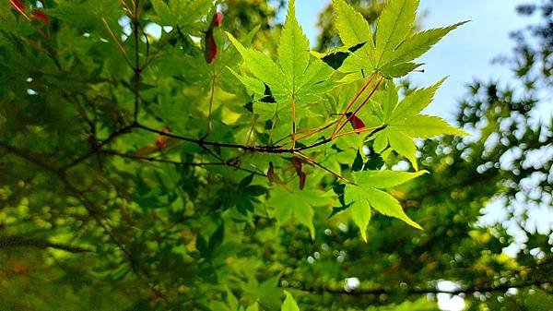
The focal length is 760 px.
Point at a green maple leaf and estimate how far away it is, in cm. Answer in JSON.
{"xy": [408, 121], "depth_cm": 36.7}
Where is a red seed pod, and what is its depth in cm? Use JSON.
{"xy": [210, 47], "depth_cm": 41.4}
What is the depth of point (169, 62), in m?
0.46
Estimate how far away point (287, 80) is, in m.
0.35
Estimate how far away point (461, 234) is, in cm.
63.8
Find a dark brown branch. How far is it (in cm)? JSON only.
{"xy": [175, 161], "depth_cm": 48.9}
